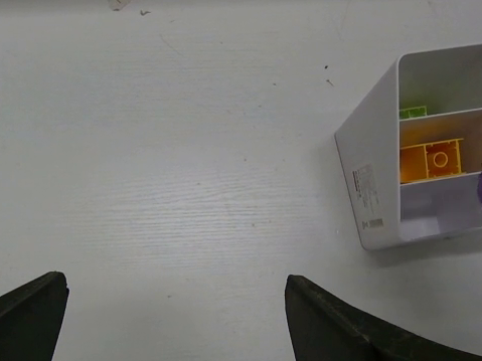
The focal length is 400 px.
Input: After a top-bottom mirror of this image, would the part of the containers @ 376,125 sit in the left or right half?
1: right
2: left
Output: 1
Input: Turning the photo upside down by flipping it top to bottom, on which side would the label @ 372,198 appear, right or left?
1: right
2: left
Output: 1
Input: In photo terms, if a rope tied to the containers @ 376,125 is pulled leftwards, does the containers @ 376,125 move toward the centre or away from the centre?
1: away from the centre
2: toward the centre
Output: 2
